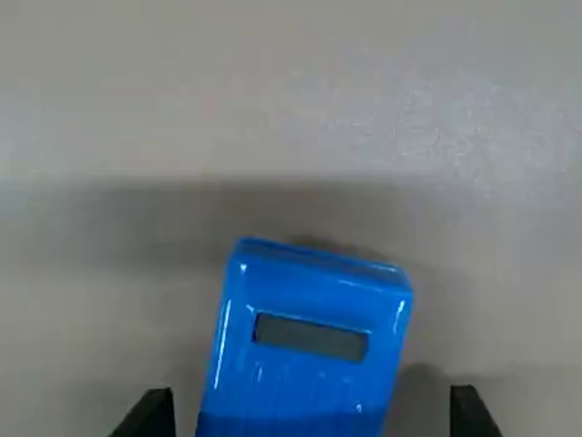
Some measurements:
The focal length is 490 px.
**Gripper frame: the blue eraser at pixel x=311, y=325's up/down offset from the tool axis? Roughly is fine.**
3 centimeters up.

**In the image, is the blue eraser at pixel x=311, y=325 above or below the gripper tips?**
Above.

